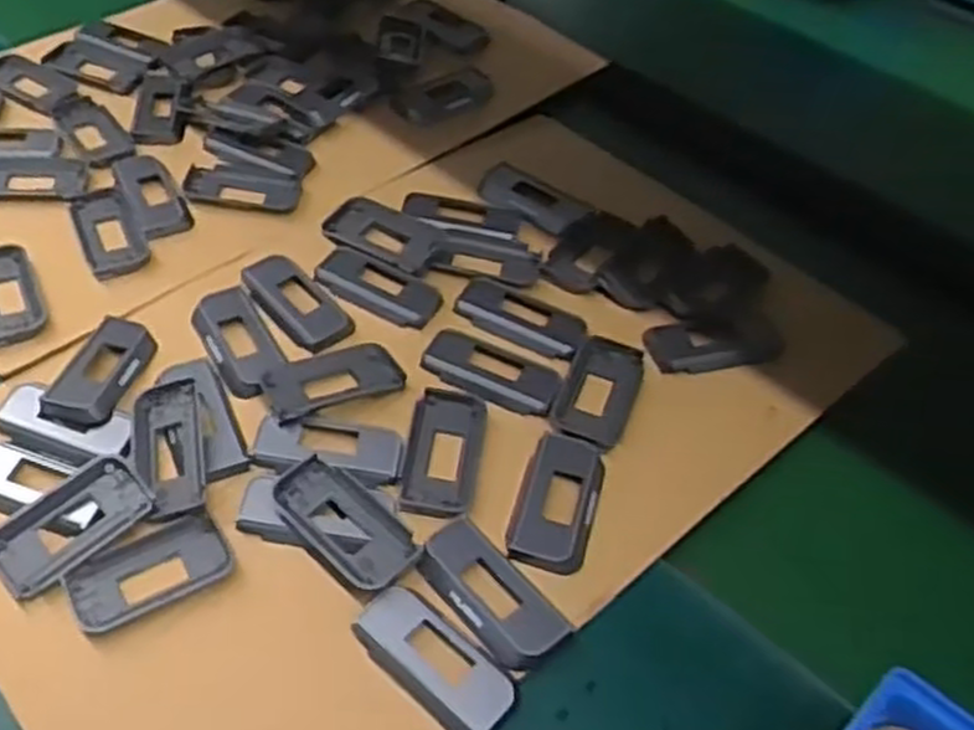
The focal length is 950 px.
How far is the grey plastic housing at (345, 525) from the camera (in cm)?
45.0
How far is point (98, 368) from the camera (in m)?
0.509
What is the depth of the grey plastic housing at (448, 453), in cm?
49.0
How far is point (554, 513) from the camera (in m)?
0.465
